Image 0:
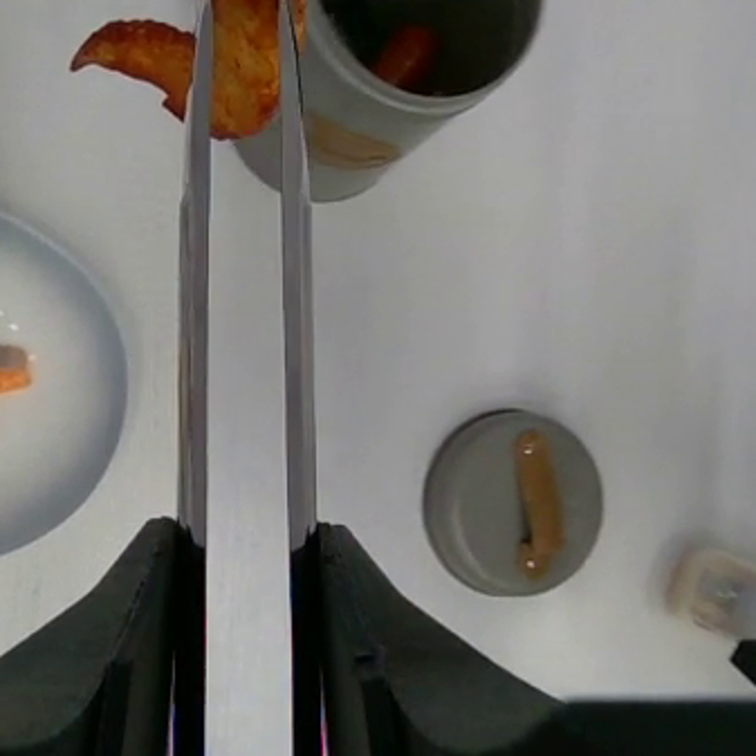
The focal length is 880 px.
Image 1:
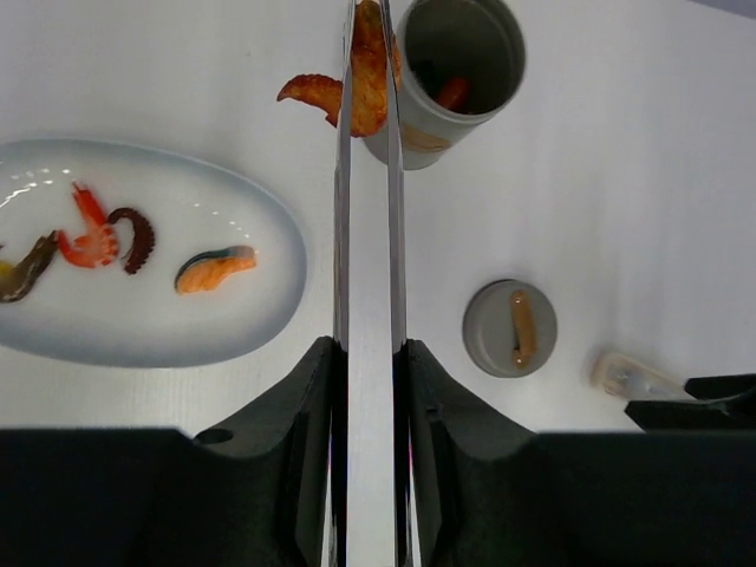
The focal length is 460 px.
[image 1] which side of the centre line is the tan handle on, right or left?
Right.
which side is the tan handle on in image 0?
Right.
